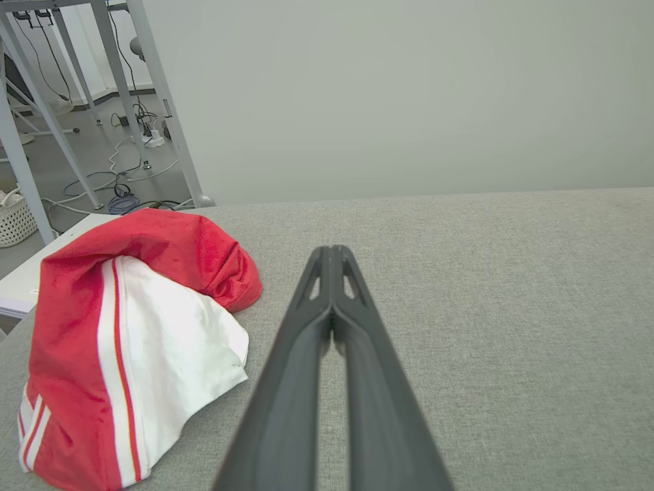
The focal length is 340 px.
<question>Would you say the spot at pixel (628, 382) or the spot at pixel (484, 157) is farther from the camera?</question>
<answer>The spot at pixel (484, 157).</answer>
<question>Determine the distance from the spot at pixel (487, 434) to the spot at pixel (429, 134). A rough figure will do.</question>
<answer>53 centimeters.</answer>
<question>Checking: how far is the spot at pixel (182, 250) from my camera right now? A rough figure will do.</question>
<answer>25 centimeters.</answer>
